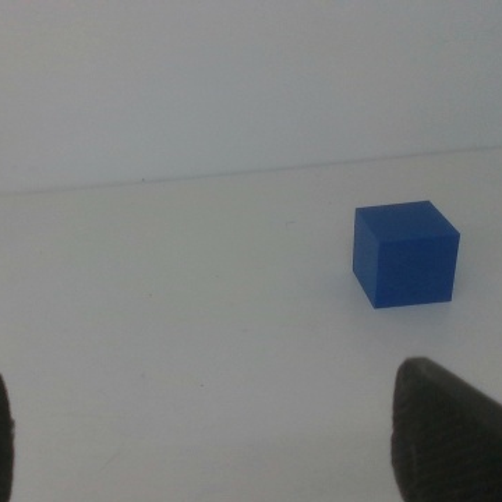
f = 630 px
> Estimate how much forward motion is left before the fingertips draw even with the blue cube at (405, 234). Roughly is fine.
26 centimetres
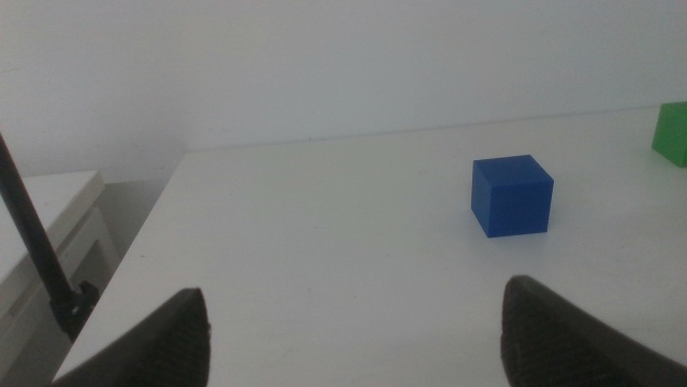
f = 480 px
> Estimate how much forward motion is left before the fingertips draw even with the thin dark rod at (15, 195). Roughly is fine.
28 centimetres
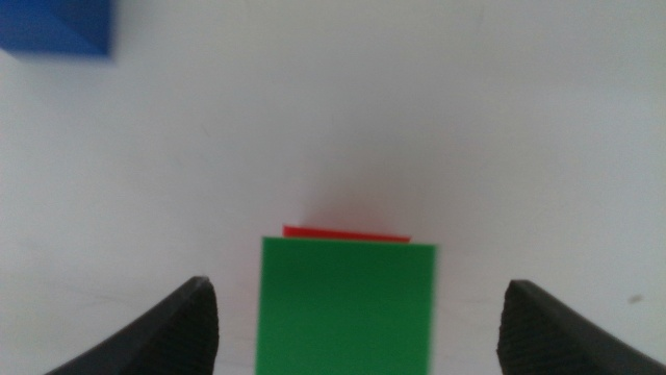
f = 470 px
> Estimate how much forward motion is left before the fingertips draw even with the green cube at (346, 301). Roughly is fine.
2 centimetres
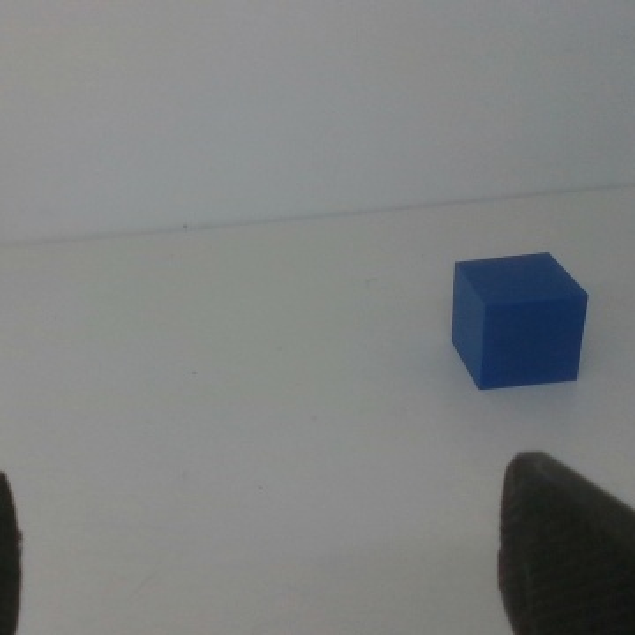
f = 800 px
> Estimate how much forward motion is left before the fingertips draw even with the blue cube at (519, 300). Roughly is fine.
25 centimetres
